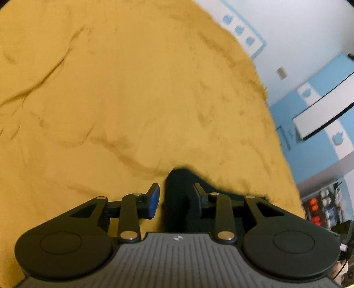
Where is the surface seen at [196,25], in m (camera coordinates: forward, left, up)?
(0.874, -0.143, 0.794)

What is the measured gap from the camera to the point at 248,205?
82mm

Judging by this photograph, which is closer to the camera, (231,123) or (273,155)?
(231,123)

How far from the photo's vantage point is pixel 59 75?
0.505 ft

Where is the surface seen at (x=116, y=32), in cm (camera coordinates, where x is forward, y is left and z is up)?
(29.2, 13.0, 25.6)

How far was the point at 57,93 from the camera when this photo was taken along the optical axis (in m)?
0.14

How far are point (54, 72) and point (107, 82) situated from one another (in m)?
0.08

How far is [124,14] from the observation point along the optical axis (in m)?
0.39

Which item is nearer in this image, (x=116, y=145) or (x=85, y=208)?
(x=85, y=208)

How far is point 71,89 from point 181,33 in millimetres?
694

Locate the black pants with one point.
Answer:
(177, 199)

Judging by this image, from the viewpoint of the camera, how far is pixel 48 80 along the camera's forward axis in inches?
5.47

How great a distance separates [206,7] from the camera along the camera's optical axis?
1105 mm

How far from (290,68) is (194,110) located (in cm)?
182.6

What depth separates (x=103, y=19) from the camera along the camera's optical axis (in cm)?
29.4

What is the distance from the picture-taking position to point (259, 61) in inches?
55.50

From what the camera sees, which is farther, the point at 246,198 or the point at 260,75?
the point at 260,75

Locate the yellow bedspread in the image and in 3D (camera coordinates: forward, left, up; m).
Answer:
(133, 99), at (0.216, 0.057, 0.064)

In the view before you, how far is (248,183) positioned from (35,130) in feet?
1.08
